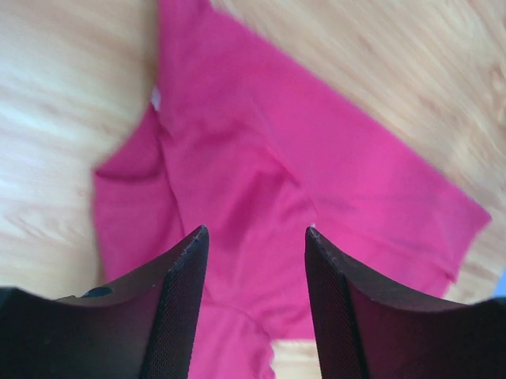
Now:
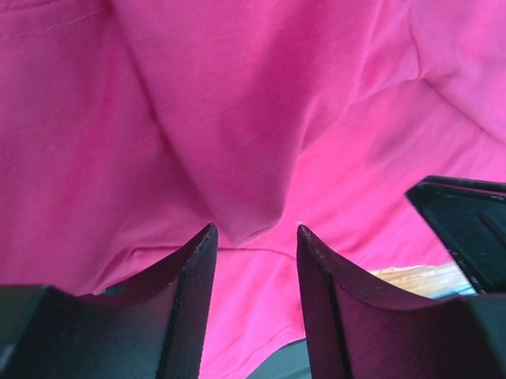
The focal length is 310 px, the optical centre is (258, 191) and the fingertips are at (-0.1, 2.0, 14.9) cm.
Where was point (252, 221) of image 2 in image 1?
[223, 282]
